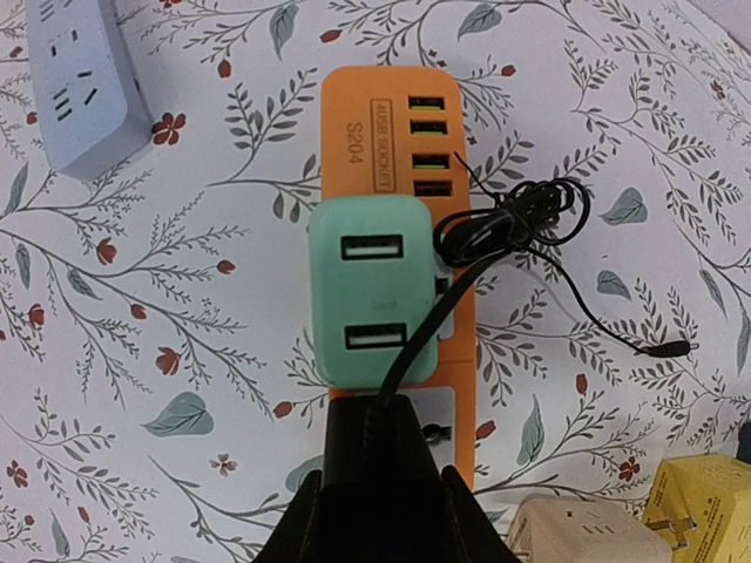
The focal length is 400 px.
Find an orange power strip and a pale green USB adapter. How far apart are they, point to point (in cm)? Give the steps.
Orange power strip: at (392, 126), depth ~ 11.9 cm
Pale green USB adapter: at (371, 243), depth ~ 10.4 cm
Offset across the image ~ 3.9 cm
Depth offset = 11.9 - 10.4 = 1.5 cm
Distance = sqrt(offset across the image**2 + depth offset**2) = sqrt(3.9**2 + 1.5**2) = 4.2 cm
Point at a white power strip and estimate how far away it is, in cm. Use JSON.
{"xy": [95, 122], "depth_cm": 12.3}
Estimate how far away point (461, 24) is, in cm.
16.5
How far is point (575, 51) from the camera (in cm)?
17.0
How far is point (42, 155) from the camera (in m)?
0.145
